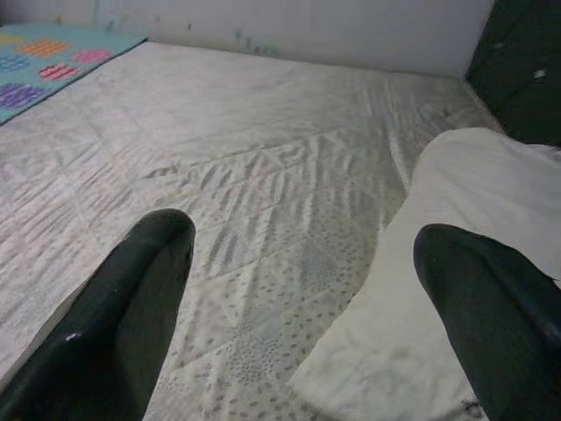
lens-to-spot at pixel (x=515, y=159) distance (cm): 56.5
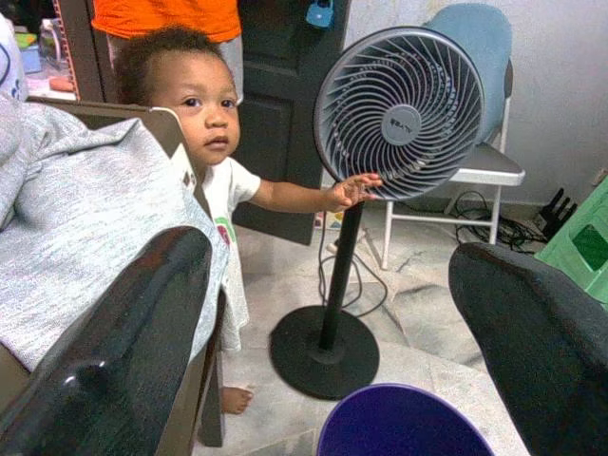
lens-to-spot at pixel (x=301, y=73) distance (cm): 107.9
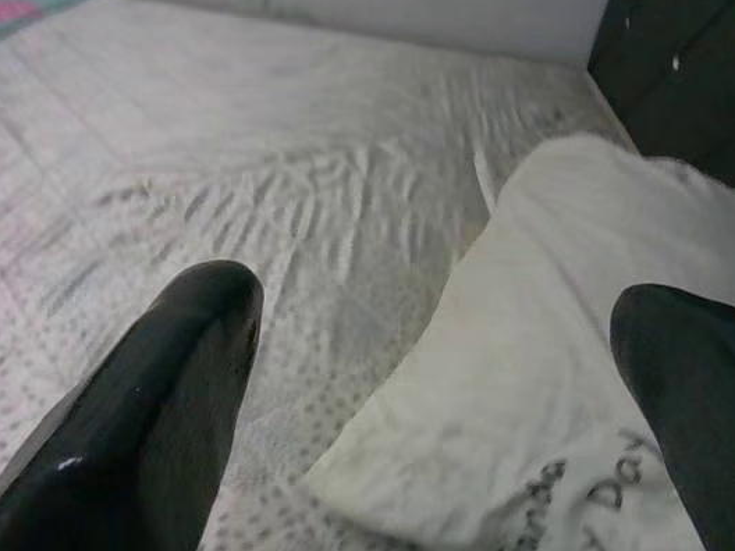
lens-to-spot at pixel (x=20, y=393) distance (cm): 51.5
